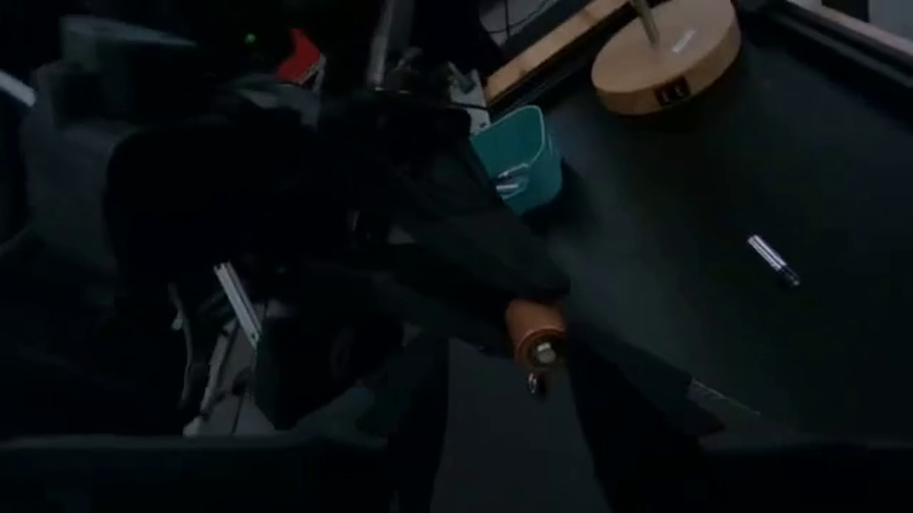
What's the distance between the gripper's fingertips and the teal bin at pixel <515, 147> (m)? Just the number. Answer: 0.434
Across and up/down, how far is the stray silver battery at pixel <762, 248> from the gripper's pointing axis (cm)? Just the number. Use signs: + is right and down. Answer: 18.6, 4.4
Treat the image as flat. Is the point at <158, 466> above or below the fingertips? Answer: below
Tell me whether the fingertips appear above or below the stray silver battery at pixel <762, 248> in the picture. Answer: below
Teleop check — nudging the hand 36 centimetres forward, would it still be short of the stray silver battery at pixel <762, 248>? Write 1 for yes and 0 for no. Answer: 0
